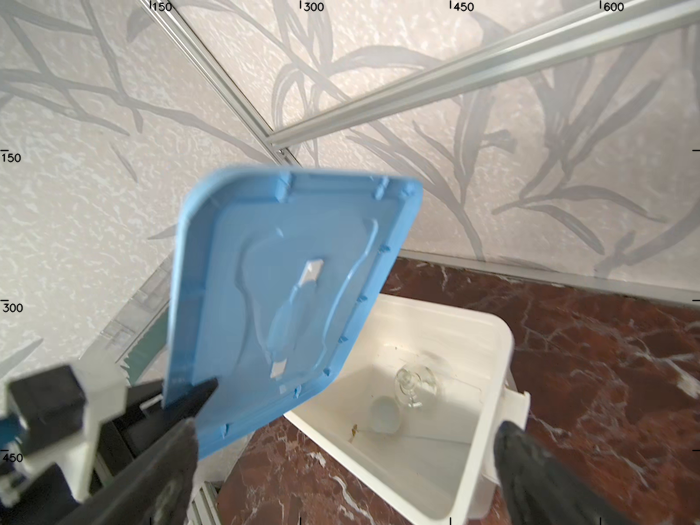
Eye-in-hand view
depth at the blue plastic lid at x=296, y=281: 11 inches
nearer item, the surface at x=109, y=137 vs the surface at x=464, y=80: The surface at x=464, y=80
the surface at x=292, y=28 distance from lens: 18 inches
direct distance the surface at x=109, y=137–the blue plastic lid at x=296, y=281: 21 inches
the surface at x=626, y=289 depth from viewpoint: 19 inches
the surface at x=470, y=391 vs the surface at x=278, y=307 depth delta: 9 inches
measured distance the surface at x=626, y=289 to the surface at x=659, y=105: 11 inches
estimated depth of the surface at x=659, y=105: 12 inches
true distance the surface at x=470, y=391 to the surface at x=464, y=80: 17 inches
